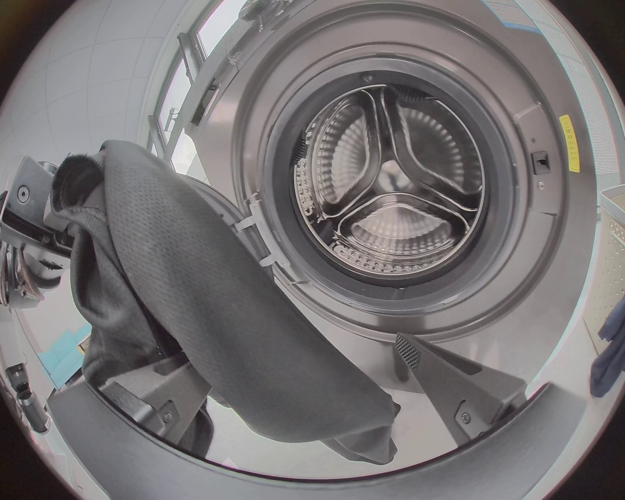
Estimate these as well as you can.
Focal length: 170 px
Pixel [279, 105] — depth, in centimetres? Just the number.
17.8
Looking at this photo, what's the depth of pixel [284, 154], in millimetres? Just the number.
231
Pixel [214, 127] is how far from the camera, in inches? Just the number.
9.4
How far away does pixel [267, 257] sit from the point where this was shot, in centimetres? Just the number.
30.3
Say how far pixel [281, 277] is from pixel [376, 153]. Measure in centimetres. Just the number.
38.3
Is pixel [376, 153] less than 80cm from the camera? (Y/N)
Y.
